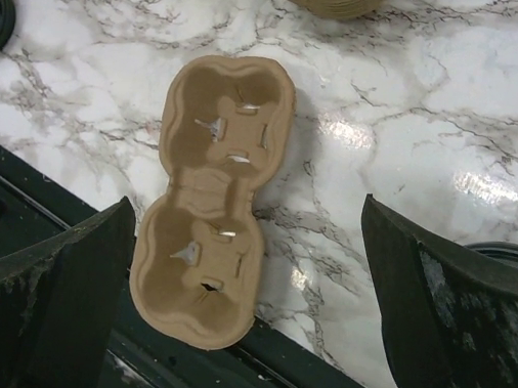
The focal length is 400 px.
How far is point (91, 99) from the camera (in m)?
0.398
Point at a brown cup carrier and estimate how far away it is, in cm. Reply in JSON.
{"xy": [229, 106], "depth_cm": 34.5}
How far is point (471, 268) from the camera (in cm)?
8.3
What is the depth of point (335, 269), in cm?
30.1
